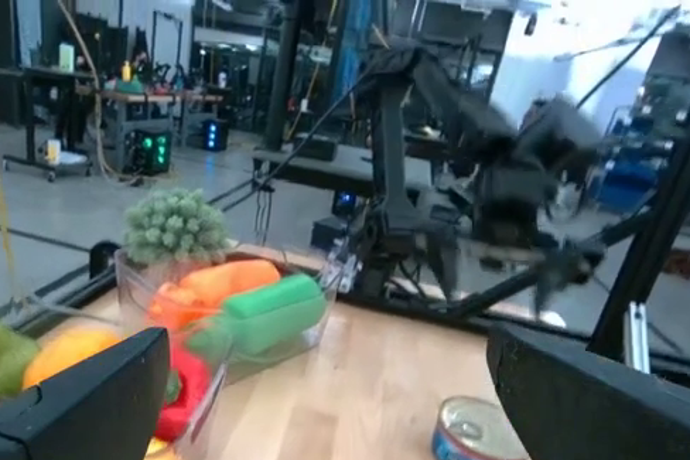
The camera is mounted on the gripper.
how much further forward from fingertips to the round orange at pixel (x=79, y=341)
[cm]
about 17.5 centimetres
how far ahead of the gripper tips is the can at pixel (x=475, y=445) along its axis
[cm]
about 22.8 centimetres
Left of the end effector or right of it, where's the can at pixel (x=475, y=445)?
right
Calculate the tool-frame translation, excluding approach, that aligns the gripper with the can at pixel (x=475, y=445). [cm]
right: 16.0 centimetres and down: 23.7 centimetres
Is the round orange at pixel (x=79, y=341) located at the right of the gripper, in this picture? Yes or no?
no
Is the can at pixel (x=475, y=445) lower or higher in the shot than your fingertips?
lower
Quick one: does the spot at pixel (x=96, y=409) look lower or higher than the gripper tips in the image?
lower
